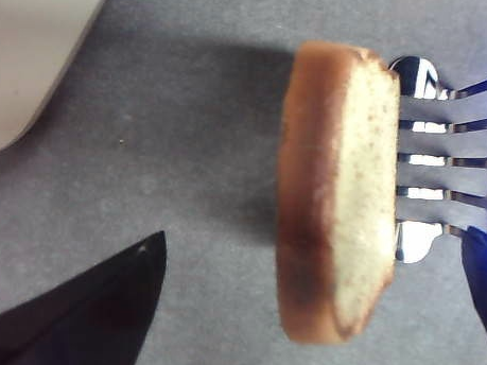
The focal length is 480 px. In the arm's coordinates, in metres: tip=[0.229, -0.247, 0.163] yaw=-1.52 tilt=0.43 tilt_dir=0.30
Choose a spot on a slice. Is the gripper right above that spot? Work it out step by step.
Slice: pixel (333, 195)
Going straight down, the gripper lands at: (347, 214)
Gap right in the picture: about 0.002 m
Gap up in the picture: about 0.017 m
Picture right, in the arm's axes = (cos(yaw), sin(yaw)) = (cos(-1.52), sin(-1.52)) = (0.051, -0.999)
Picture up, in the arm's axes = (-sin(yaw), cos(yaw)) = (0.999, 0.051)
Move = gap right * picture right + gap up * picture up = 0.002 * (0.051, -0.999) + 0.017 * (0.999, 0.051) = (0.017, -0.001) m
Target = tip + move = (0.229, -0.247) + (0.017, -0.001) = (0.246, -0.248) m
Distance to move = sqrt(0.017^2 + (-0.001)^2) = 0.017 m
Lined up (within 0.02 m)? 0.017 < 0.02, so yes
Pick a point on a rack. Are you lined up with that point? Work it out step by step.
Rack: pixel (455, 159)
Going straight down, the gripper lands at: (347, 214)
Gap right in the picture: about 0.062 m
Gap up in the picture: about 0.032 m
Picture right, in the arm's axes = (cos(yaw), sin(yaw)) = (cos(-1.52), sin(-1.52)) = (0.051, -0.999)
Picture up, in the arm's axes = (-sin(yaw), cos(yaw)) = (0.999, 0.051)
Move = gap right * picture right + gap up * picture up = 0.062 * (0.051, -0.999) + 0.032 * (0.999, 0.051) = (0.035, -0.060) m
Target = tip + move = (0.229, -0.247) + (0.035, -0.060) = (0.264, -0.307) m
Distance to move = sqrt(0.035^2 + (-0.060)^2) = 0.069 m
Lined up (within 0.02 m)? 0.069 >= 0.02, so no
